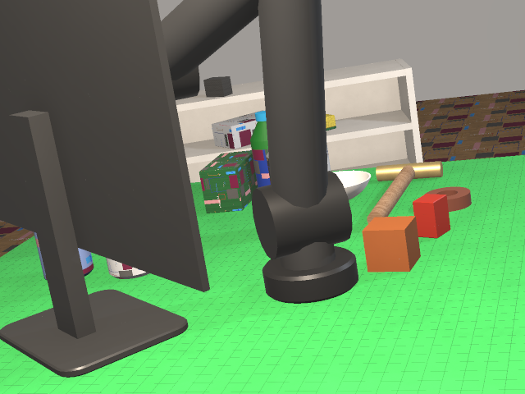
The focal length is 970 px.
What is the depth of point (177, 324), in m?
1.147
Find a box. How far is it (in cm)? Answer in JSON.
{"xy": [229, 182], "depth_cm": 162.5}
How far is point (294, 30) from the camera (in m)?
1.049
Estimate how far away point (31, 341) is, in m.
1.172
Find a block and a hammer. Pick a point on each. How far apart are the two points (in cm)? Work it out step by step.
Block: pixel (431, 215), depth ≈ 132.4 cm
Hammer: pixel (401, 183), depth ≈ 155.4 cm
Gap in the image plane ≈ 4.8 cm
Depth gap = 155.4 - 132.4 = 23.0 cm
Total distance = √(gap in the image plane² + depth gap²) = √(4.8² + 23.0²) = 23.5 cm
